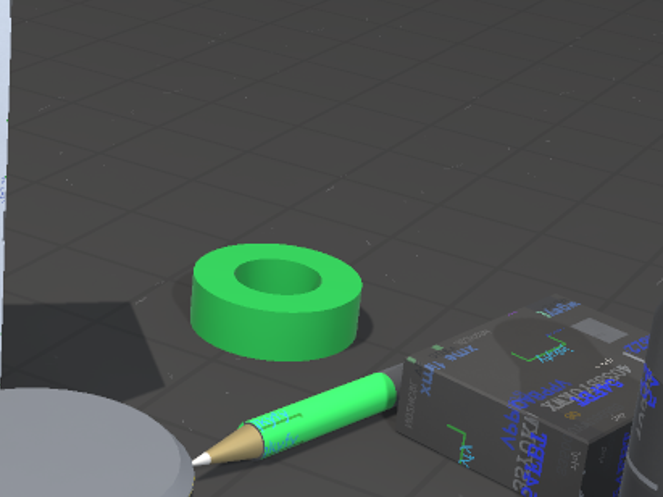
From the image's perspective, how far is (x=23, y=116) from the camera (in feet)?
2.771

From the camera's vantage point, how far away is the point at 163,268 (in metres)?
0.701

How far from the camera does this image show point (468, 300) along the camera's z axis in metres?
0.702

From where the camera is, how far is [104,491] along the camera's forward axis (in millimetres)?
477

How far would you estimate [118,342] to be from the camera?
0.638m

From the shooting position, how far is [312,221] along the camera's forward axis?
0.761 meters
